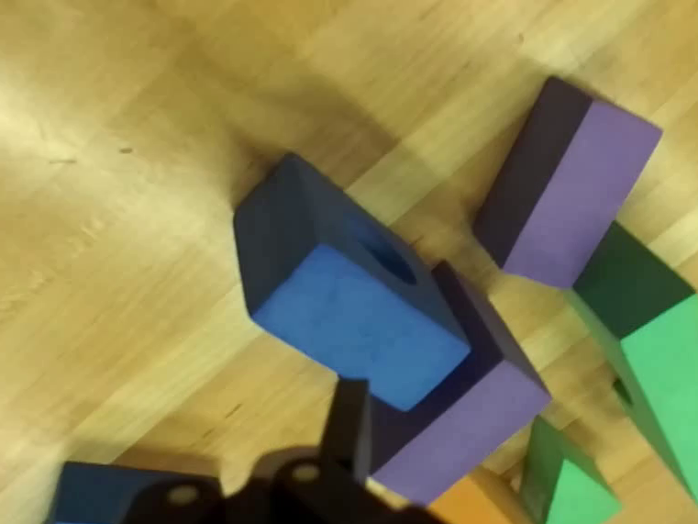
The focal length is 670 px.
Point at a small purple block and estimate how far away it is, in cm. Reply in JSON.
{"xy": [578, 192], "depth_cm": 27.0}
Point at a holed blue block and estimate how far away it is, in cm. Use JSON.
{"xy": [349, 317], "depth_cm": 22.5}
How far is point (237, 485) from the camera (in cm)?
36.3
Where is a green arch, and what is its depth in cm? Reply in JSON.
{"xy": [675, 376], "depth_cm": 29.0}
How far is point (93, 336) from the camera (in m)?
0.29
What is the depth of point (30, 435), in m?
0.30
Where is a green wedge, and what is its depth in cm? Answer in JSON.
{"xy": [570, 495], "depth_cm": 40.2}
